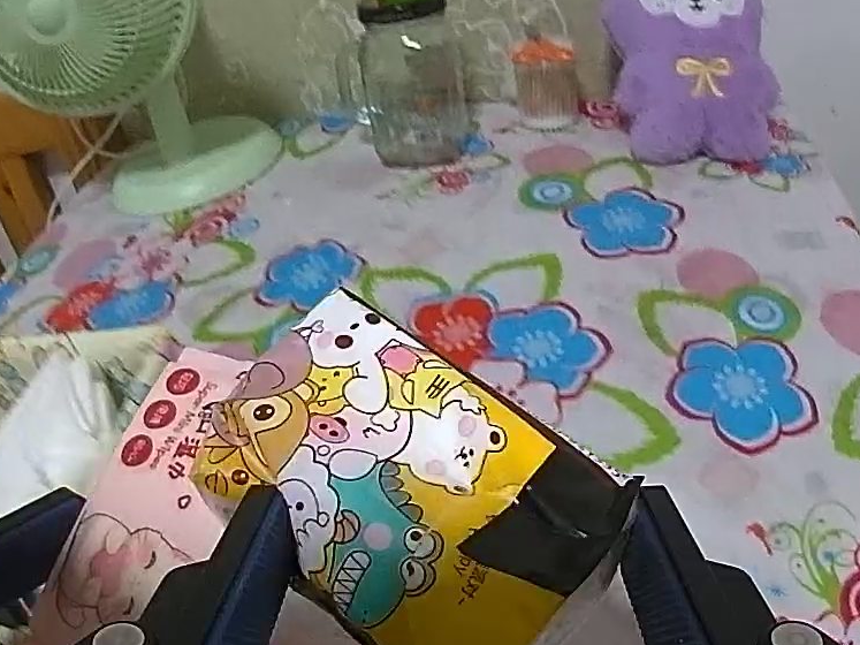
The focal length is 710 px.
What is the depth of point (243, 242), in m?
0.525
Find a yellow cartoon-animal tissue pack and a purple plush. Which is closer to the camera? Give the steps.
Yellow cartoon-animal tissue pack: pixel (447, 523), depth ≈ 10.5 cm
Purple plush: pixel (683, 14), depth ≈ 50.5 cm
Compare the depths: 10.5 < 50.5
Closer: yellow cartoon-animal tissue pack
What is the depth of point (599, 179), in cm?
53.2
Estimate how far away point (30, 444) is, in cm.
24.6
